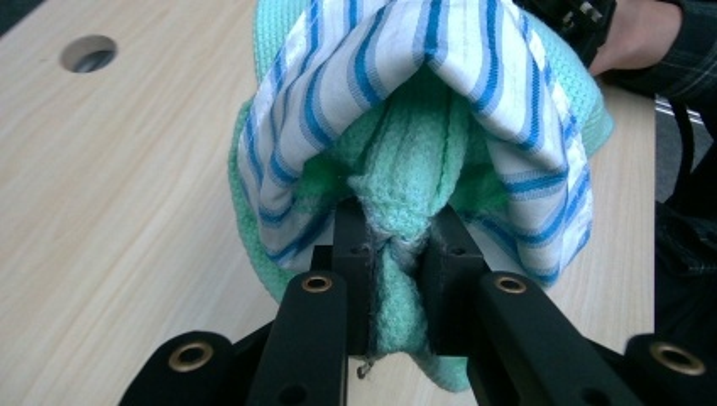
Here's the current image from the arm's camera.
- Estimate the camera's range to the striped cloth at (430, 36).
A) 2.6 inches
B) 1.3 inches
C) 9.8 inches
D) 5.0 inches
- A
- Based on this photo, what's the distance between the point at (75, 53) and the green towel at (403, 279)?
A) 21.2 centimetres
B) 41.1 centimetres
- B
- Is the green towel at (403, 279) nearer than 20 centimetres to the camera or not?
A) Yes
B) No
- A
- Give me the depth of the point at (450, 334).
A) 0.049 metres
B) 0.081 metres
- B
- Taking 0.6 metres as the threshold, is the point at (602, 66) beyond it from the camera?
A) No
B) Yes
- A
